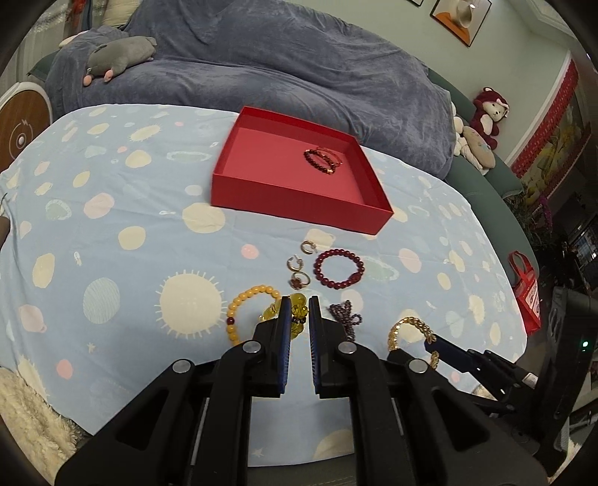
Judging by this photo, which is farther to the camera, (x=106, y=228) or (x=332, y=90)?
(x=332, y=90)

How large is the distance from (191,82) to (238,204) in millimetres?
807

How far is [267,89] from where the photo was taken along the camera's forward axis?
0.78 m

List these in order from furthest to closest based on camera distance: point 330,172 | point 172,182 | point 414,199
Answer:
point 414,199 → point 330,172 → point 172,182

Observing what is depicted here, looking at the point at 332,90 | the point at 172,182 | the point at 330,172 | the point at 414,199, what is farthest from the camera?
the point at 332,90

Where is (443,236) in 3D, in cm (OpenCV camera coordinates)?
(30.3, -1.5, 41.7)

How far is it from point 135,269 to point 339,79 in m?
1.32

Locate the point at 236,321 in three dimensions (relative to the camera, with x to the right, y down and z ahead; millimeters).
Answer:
(-58, 72, 198)

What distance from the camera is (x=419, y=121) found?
3.496ft

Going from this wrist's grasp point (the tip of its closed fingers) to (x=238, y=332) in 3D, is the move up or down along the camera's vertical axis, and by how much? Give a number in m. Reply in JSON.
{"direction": "down", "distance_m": 0.046}

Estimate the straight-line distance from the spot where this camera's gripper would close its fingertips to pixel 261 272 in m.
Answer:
0.12

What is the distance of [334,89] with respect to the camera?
1056 mm

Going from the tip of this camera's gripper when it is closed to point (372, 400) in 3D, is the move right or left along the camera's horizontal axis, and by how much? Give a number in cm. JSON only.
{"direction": "right", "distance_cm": 2.0}

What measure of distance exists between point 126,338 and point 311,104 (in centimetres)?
97.4

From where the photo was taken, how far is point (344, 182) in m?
0.40

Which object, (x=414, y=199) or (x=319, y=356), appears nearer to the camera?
(x=319, y=356)

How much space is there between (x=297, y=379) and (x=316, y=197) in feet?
0.65

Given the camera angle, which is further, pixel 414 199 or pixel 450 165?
pixel 450 165

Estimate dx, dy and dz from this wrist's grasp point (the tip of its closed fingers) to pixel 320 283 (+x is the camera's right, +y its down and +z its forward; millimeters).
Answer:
(23, 10, 124)

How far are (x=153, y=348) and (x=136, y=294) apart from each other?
5.5 centimetres

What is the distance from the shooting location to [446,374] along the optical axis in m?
0.22

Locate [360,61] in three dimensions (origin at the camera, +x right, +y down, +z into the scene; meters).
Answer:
(0.365, -1.090, 1.029)

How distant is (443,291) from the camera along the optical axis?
12.38 inches

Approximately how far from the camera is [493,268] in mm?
436

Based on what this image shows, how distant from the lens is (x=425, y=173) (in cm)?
61.5

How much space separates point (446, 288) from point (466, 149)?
1747 millimetres

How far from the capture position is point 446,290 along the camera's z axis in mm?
318
